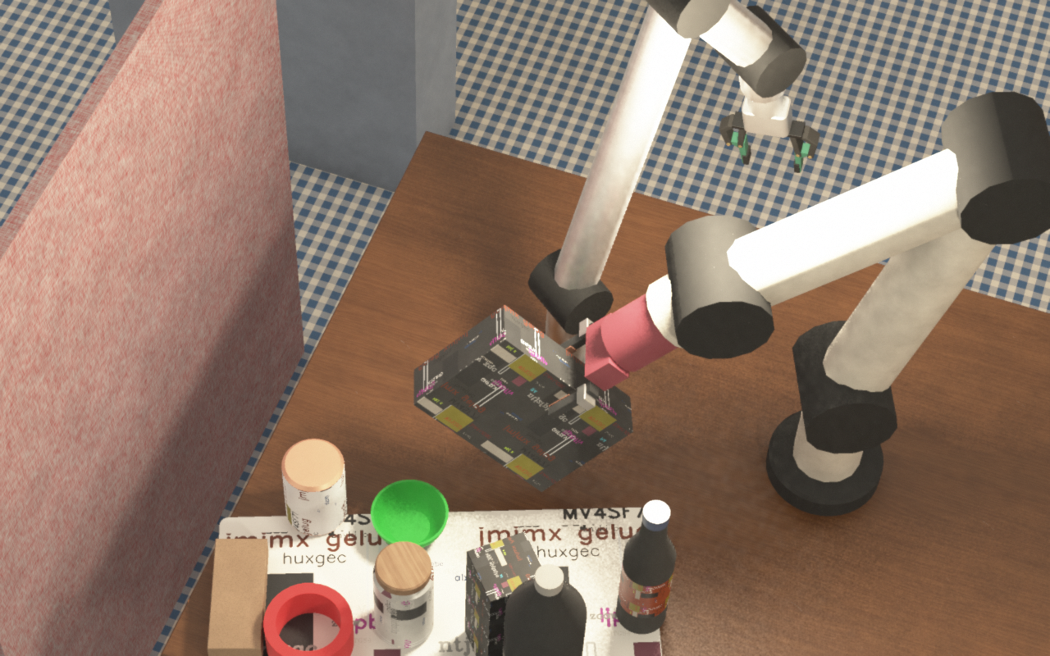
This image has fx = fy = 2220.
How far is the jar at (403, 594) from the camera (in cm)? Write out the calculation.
Real size ~ 6.8 cm
Edges: (373, 594), (433, 594)
Size in the image = 433 - 373 = 60 px
Depth = focal length * real size / size in the image = 2220 * 6.8 / 60 = 251.6 cm
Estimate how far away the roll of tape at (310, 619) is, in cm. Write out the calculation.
Real size ~ 10.2 cm
Edges: (264, 619), (352, 619)
Size in the image = 352 - 264 = 88 px
Depth = focal length * real size / size in the image = 2220 * 10.2 / 88 = 257.3 cm
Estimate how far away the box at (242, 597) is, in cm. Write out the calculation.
Real size ~ 6.3 cm
Edges: (212, 595), (265, 599)
Size in the image = sqrt((265 - 212)**2 + (599 - 595)**2) = 53 px
Depth = focal length * real size / size in the image = 2220 * 6.3 / 53 = 263.9 cm
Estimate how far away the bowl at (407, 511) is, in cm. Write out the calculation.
Real size ~ 9.2 cm
Edges: (371, 508), (447, 516)
Size in the image = sqrt((447 - 371)**2 + (516 - 508)**2) = 76 px
Depth = focal length * real size / size in the image = 2220 * 9.2 / 76 = 268.7 cm
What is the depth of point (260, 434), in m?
3.554
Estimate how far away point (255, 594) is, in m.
2.613
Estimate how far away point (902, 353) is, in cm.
251.2
